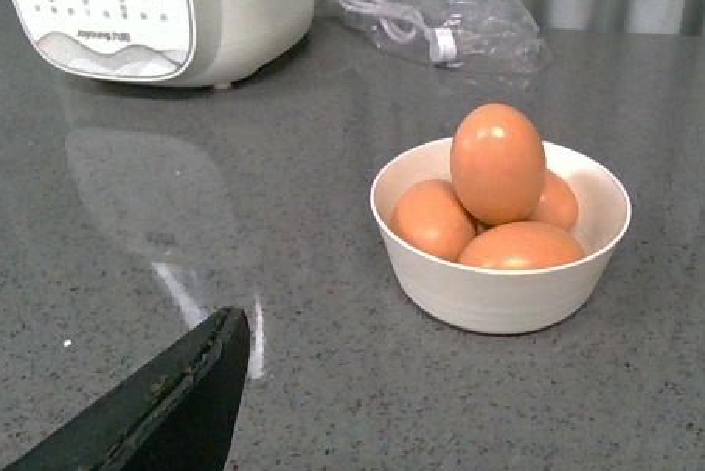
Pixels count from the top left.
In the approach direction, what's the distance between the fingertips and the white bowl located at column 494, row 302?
About 11.9 centimeters.
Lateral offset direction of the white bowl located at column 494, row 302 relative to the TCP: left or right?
Right.
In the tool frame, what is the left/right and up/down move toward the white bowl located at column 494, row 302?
Right by 1.4 centimeters / down by 9.6 centimeters.
